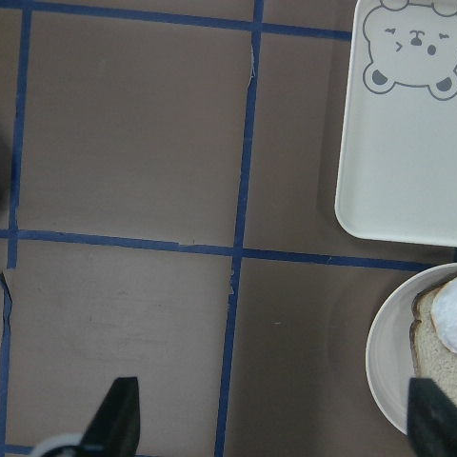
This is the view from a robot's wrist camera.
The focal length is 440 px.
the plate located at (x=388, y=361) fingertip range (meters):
0.365
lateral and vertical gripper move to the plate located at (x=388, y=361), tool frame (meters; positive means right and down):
[0.152, 0.121]
